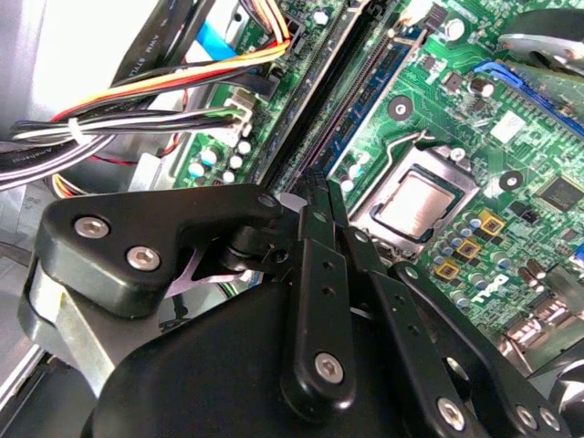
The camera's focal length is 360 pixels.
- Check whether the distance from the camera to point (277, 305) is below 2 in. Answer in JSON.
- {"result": false}
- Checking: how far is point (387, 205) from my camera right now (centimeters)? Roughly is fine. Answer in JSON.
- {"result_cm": 19}
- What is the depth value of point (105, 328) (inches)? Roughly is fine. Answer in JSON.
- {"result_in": 3}
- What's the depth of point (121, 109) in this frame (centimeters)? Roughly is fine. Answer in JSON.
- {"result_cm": 13}
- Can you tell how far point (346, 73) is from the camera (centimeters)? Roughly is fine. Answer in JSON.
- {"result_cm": 16}
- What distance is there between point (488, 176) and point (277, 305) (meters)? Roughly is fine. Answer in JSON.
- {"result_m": 0.16}
